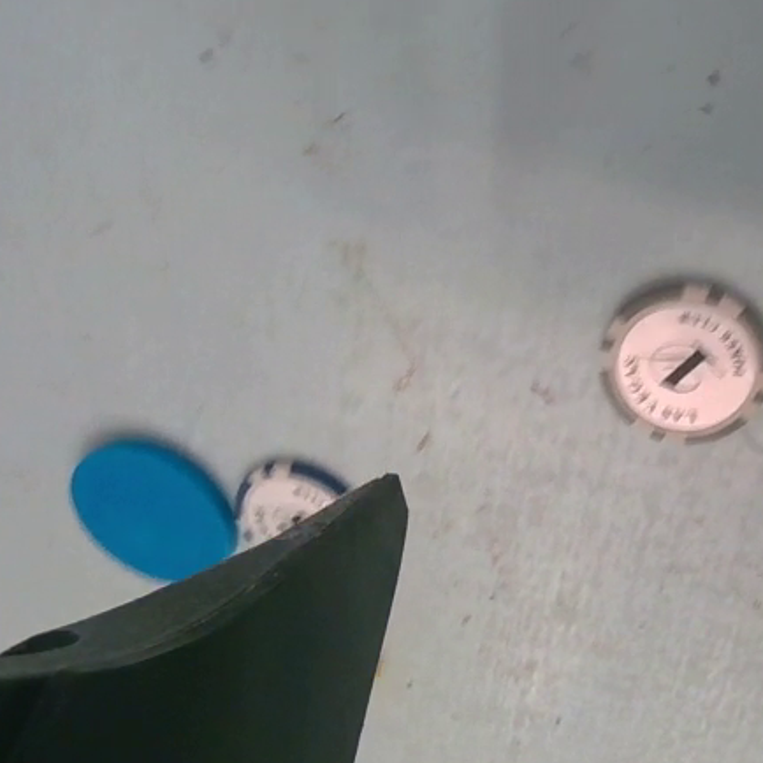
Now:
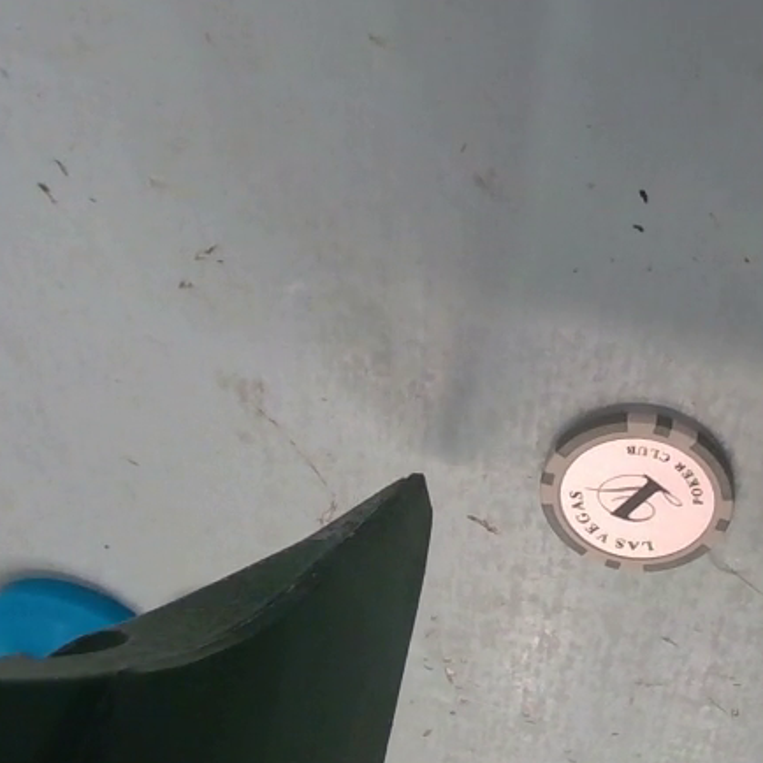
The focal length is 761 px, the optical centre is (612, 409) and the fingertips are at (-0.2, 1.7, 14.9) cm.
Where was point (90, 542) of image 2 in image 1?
[186, 403]
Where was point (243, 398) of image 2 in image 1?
[345, 262]
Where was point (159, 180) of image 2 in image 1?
[303, 53]
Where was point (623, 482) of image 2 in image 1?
[673, 352]
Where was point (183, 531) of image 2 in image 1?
[271, 395]
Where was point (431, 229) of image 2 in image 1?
[531, 104]
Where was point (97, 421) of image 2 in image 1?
[213, 280]
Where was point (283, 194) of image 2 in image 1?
[409, 68]
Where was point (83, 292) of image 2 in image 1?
[221, 155]
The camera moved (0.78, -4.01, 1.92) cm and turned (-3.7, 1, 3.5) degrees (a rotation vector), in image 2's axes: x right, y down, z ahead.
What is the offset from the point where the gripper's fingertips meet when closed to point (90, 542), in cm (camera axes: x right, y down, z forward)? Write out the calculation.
Same point in image 1: (186, 403)
Lens distortion: small
Without the rotation = (186, 403) rotated by (3.7, -1, -3.5) degrees = (167, 380)
Disparity in y = 380 - 542 = -162 px
Pixels from centre = 380 - 409 = -29 px
Depth = (focal length * move down - pixels from centre * move ahead) / disparity = (761 * (-4.01) - (-29) * 1.92) / (-162) = (-3051.61 - (-55.68)) / (-162) = -2995.93 / (-162) = 18.5 cm
Right of the camera ~ -12.9 cm
Down from the camera ~ 3.3 cm
From the fingertips = (right, down, depth) - fingertips = (-12.9, 3.3, 18.5) - (-0.2, 1.7, 14.9) = (-12.7, 1.6, 3.6) cm
Is that point where the fingertips would close? no
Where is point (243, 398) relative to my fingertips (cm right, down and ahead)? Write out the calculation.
Same point in image 1: (345, 262)
Lens distortion: small
Without the rotation = (345, 262) rotated by (3.7, -1, -3.5) degrees = (316, 227)
Disparity in y = 227 - 398 = -171 px
Pixels from centre = 227 - 409 = -182 px
Depth = (focal length * move down - pixels from centre * move ahead) / disparity = (761 * (-4.01) - (-182) * 1.92) / (-171) = (-3051.61 - (-349.44)) / (-171) = -2702.17 / (-171) = 15.8 cm
Right of the camera = (x - centre x) * depth / focal length = (243 - 612) * 15.8 / 761 = -7.7 cm
Down from the camera = (y - centre y) * depth / focal length = (398 - 409) * 15.8 / 761 = -0.2 cm
From the fingertips = (right, down, depth) - fingertips = (-7.7, -0.2, 15.8) - (-0.2, 1.7, 14.9) = (-7.5, -1.9, 0.9) cm
Is that point where the fingertips would close? no
